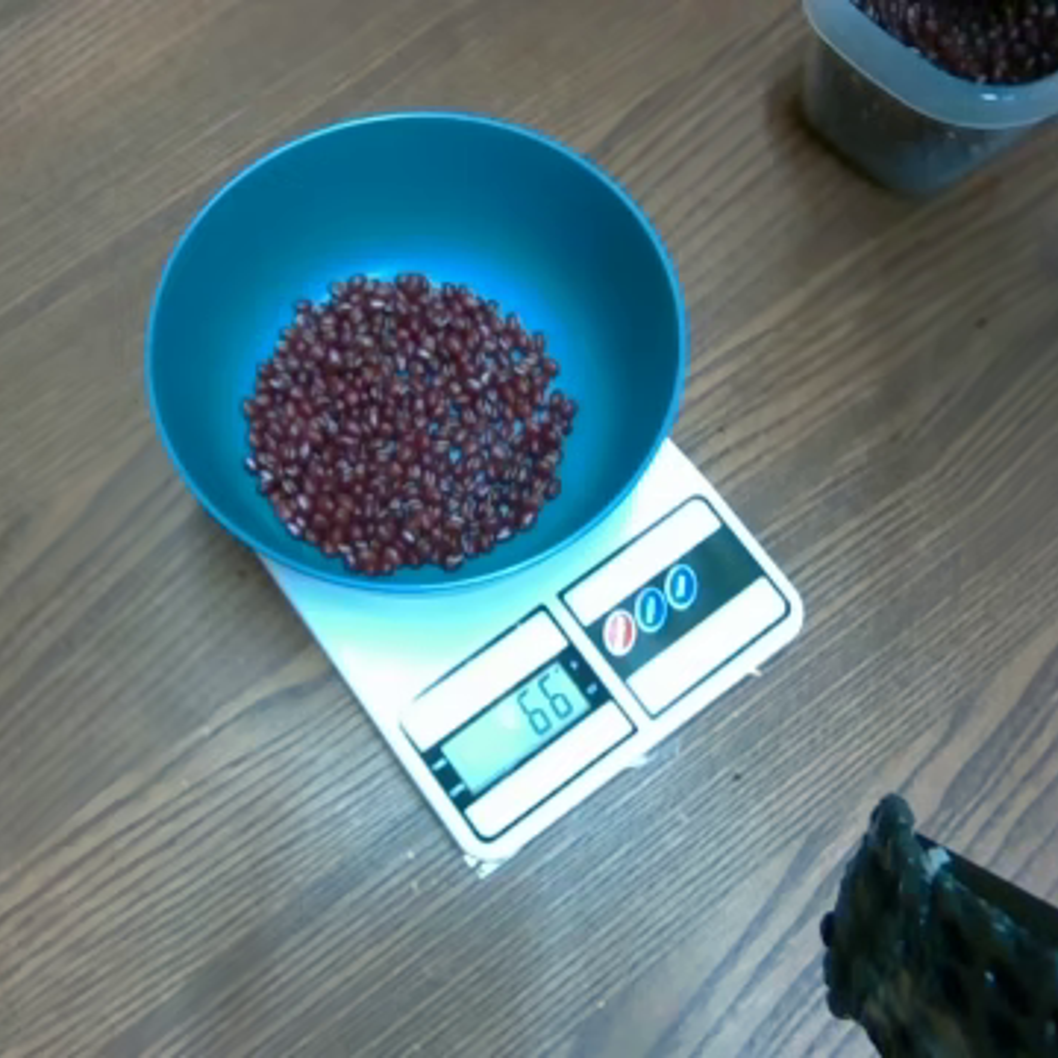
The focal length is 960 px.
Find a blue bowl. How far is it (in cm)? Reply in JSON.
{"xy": [445, 195], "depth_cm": 34.5}
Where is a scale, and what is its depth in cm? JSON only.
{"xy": [524, 677], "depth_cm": 34.1}
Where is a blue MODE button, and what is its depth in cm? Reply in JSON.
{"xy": [680, 583], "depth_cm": 34.9}
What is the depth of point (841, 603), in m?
0.361
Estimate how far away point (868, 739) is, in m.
0.345
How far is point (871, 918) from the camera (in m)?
0.091
